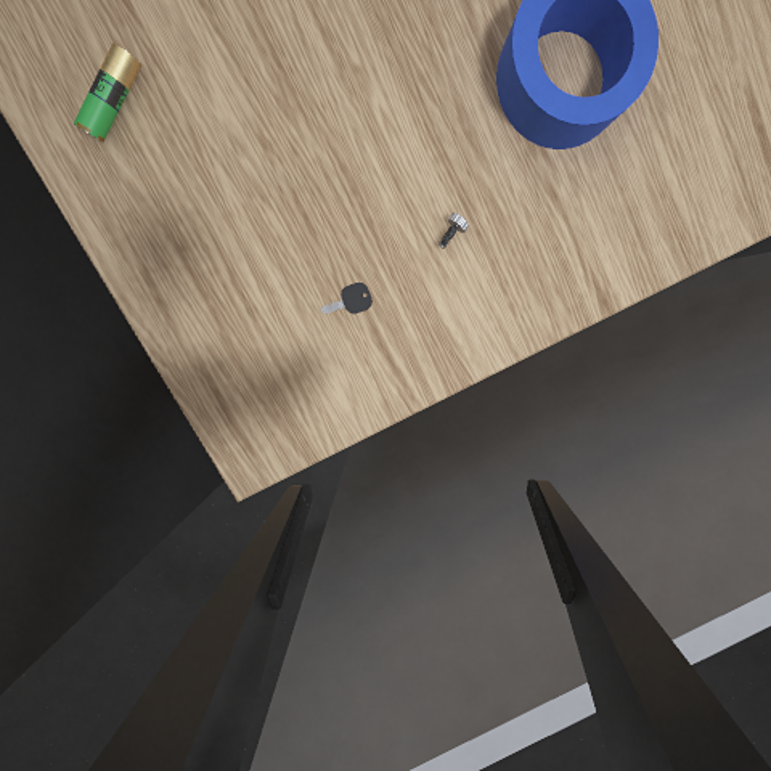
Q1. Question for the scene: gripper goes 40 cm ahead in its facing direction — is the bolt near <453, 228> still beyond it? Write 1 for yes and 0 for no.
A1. 0

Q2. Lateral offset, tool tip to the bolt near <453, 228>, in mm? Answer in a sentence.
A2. The side offset from the fingertips to the bolt near <453, 228> works out to 34 mm to the right.

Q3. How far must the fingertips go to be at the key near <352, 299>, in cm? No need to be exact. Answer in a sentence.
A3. The Euclidean distance from the gripper fingertips to the key near <352, 299> is 27 cm.

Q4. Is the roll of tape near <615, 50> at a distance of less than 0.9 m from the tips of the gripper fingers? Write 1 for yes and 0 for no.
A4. 1

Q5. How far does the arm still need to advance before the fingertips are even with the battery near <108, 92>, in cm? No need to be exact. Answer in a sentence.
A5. Projected onto the approach axis, the distance from the fingertips to the battery near <108, 92> comes to 30 cm.

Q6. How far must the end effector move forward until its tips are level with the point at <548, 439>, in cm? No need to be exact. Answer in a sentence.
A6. Along where the gripper points, the separation between its tips and the point at <548, 439> is 34 cm.

